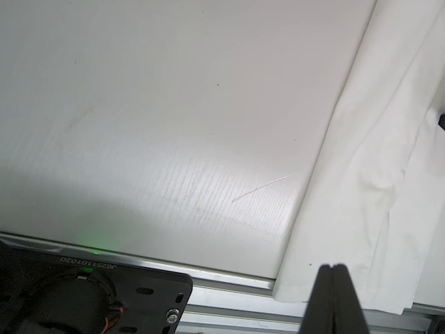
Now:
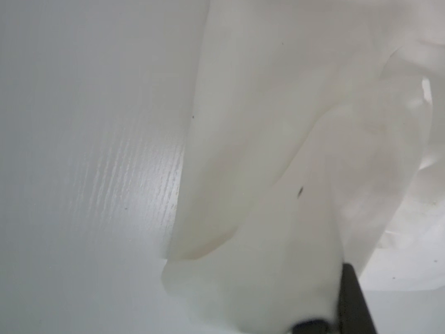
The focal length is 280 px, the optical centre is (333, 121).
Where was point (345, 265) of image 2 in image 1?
on the gripper
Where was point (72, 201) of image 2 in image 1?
[312, 34]
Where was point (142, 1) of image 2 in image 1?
out of view
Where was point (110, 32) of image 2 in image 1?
out of view
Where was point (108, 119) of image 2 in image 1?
out of view
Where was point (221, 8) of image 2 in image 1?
out of view
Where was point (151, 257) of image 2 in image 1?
[336, 85]
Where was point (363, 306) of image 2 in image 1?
on the gripper
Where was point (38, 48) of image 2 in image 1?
out of view
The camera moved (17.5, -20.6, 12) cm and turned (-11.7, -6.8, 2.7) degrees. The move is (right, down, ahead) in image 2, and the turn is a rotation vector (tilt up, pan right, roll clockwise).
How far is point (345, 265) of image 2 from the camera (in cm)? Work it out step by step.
Same point in image 1: it moves with the camera, so can't triangulate
Depth ~ 9.1 cm
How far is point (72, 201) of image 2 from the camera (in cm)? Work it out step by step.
Same point in image 1: (312, 34)
Lens distortion: small, but non-square pixels can throw off triangulation
Depth ~ 18.0 cm
